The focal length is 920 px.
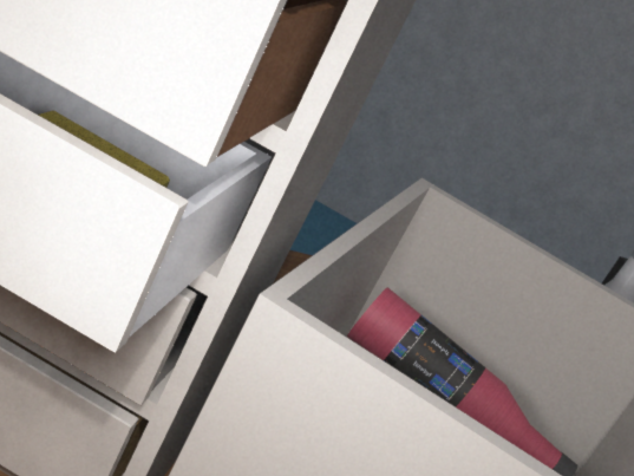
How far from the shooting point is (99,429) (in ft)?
1.98

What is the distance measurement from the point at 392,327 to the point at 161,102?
17.77 inches

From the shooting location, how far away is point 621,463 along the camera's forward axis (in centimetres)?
78.5

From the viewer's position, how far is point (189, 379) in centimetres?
58.8

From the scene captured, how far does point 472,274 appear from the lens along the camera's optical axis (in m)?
0.92

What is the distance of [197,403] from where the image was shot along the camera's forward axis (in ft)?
2.22

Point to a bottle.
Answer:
(450, 375)

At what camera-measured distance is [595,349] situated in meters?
0.90

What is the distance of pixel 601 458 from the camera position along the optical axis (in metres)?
0.87

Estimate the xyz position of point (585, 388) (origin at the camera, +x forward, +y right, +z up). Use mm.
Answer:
(909, 264, -148)

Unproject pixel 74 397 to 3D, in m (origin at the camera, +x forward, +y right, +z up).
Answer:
(0.602, -0.159, -0.105)

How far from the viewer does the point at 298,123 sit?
0.52 m
